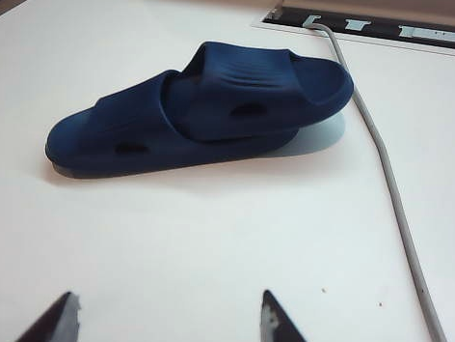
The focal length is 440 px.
7.6 inches of clearance, enough for the slipper at [236, 92]?
Answer:
Yes
The length of the slipper at [236, 92] is what? Tell me briefly.
Answer:
About 7.2 inches.
What's the depth to the slipper at [236, 92]? Tell me briefly.
Answer:
Somewhere near 16.2 inches.
